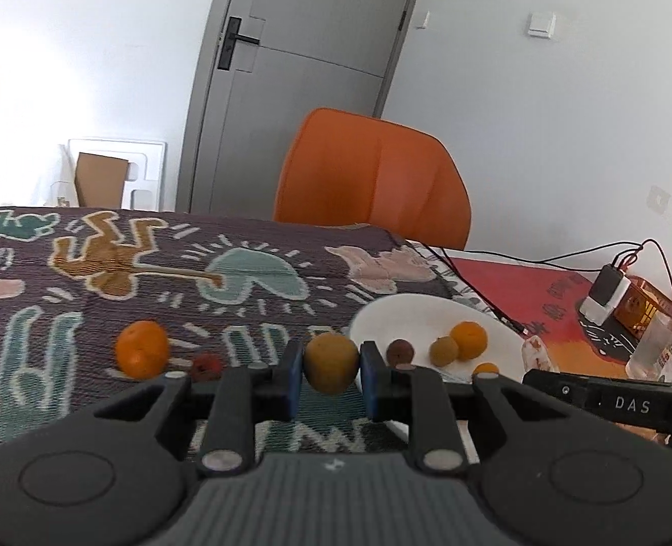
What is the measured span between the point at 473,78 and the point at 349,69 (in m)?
0.636

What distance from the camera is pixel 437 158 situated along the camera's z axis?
85.4 centimetres

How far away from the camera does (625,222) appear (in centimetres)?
69.1

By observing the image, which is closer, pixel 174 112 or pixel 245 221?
pixel 245 221

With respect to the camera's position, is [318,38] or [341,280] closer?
[341,280]

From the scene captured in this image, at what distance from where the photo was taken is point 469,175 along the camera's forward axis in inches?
46.94

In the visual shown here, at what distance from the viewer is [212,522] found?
4.4 cm

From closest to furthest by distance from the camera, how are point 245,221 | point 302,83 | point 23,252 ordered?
1. point 23,252
2. point 245,221
3. point 302,83

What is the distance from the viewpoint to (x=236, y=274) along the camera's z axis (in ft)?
1.255

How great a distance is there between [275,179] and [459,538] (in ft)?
5.754

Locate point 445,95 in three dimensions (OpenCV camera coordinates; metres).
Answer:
(0.421, -0.677, 1.286)

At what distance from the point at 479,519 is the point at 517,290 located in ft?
1.958

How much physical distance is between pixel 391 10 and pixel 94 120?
1424 millimetres

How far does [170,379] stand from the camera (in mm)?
91

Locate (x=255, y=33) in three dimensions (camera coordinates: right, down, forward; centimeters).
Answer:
(-33.8, -99.7, 131.9)

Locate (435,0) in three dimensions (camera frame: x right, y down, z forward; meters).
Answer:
(0.442, -1.190, 1.291)

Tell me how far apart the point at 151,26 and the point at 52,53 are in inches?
18.01

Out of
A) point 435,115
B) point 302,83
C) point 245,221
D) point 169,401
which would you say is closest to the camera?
point 169,401

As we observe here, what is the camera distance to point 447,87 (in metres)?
1.274

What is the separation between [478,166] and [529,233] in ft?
1.016

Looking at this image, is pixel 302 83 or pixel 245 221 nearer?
pixel 245 221

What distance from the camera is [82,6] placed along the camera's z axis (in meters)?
0.973

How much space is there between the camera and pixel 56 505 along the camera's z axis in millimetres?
39
